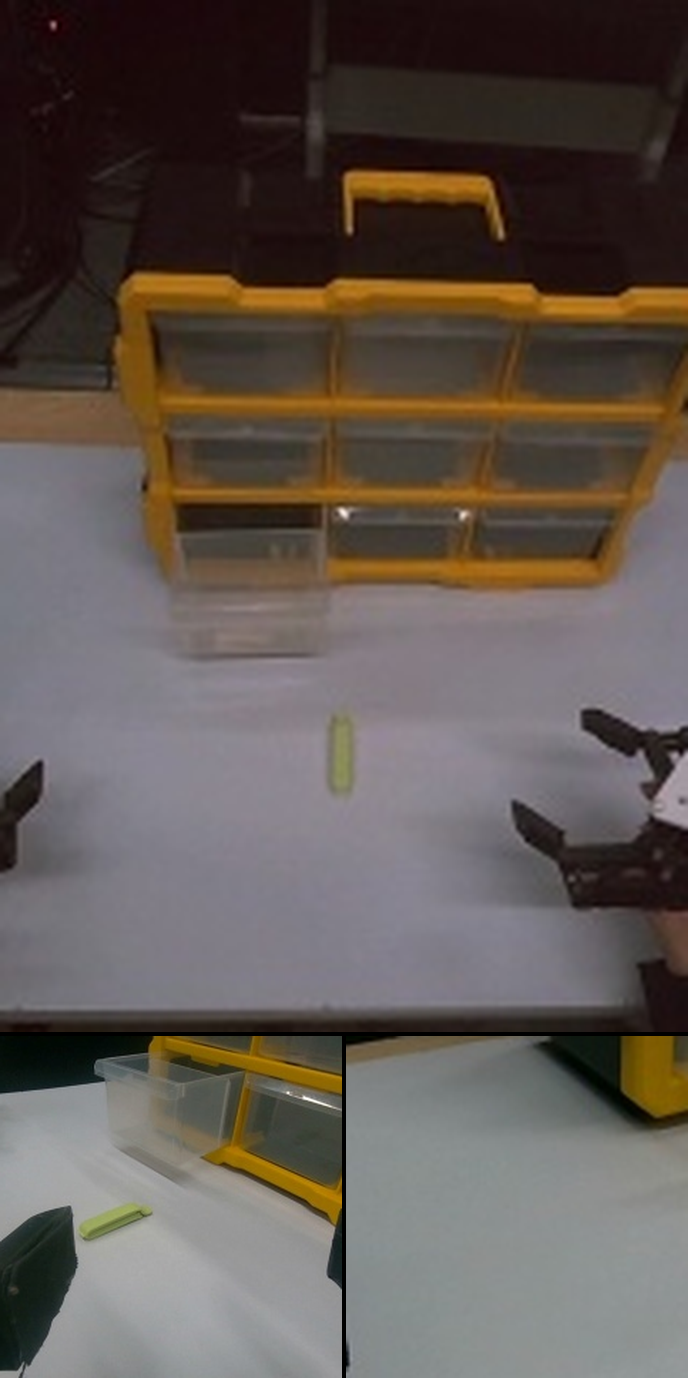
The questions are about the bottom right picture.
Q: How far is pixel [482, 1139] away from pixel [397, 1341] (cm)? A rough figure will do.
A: About 13 cm apart.
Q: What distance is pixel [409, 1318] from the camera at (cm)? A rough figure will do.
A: I'd estimate 21 cm.
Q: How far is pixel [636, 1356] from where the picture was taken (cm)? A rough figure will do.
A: Close to 18 cm.
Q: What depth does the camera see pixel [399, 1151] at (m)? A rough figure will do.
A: Its depth is about 0.30 m.
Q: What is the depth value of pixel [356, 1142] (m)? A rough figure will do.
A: Looks like 0.31 m.
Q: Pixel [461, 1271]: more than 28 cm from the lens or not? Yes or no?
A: No.
